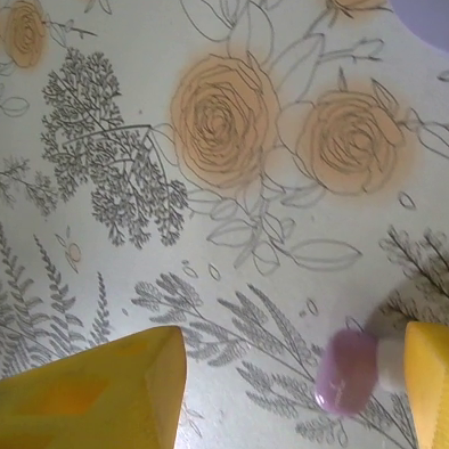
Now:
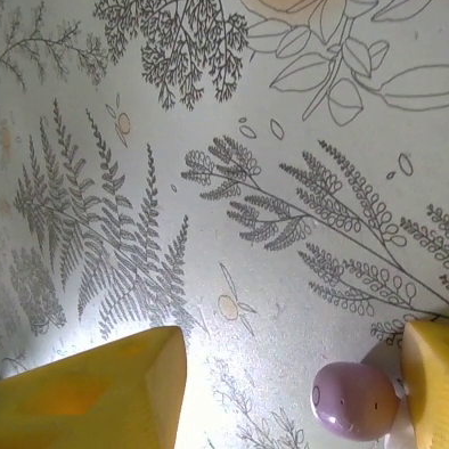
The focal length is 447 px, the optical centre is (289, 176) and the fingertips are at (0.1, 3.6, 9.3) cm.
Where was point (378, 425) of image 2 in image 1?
out of view
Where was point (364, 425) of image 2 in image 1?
out of view
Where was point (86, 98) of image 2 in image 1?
[34, 226]
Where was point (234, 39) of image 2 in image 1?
[175, 199]
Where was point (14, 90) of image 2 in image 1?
out of view
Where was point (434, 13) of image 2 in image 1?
[323, 205]
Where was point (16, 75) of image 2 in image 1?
out of view
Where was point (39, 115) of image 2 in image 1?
out of view
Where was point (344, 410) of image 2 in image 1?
out of view
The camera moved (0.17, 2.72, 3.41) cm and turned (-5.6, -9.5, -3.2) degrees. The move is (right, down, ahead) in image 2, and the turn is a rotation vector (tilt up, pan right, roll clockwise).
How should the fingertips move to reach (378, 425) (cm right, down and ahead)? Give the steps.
Match in image 1: out of view, so can't triangulate
Estimated depth ≈ 9.3 cm
Right of the camera = (x - centre x) × depth / focal length = (378 - 289) × 9.3 / 447 = 1.9 cm
Down from the camera = (y - centre y) × depth / focal length = (425 - 176) × 9.3 / 447 = 5.2 cm
From the fingertips = (right, down, depth) - fingertips = (1.9, 5.2, 9.3) - (0.1, 3.6, 9.3) = (1.8, 1.6, 0.0) cm
Between the fingers? maybe
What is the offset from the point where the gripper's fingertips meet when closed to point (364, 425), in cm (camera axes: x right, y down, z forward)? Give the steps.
Match in image 1: out of view, so can't triangulate
Estimated depth ≈ 9.2 cm
Right of the camera = (x - centre x) × depth / focal length = (364 - 289) × 9.2 / 447 = 1.5 cm
Down from the camera = (y - centre y) × depth / focal length = (425 - 176) × 9.2 / 447 = 5.1 cm
From the fingertips = (right, down, depth) - fingertips = (1.5, 5.1, 9.2) - (0.1, 3.6, 9.3) = (1.4, 1.5, -0.1) cm
Between the fingers? maybe
